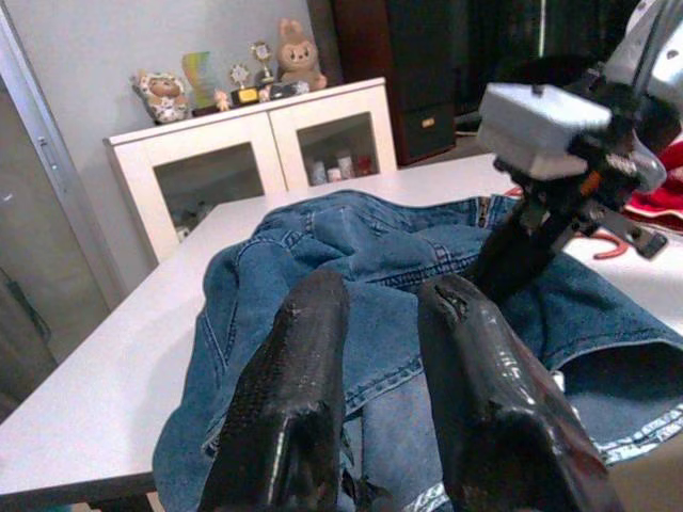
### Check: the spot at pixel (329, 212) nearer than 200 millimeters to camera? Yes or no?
no

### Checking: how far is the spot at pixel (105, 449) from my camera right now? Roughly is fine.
27 centimeters, roughly.

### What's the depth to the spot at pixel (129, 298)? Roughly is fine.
Roughly 51 centimeters from the viewpoint.

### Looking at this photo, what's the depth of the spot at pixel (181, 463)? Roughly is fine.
That's 23 centimeters.

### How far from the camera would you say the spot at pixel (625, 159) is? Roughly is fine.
19 centimeters or so.

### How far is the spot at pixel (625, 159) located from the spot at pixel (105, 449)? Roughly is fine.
~33 centimeters

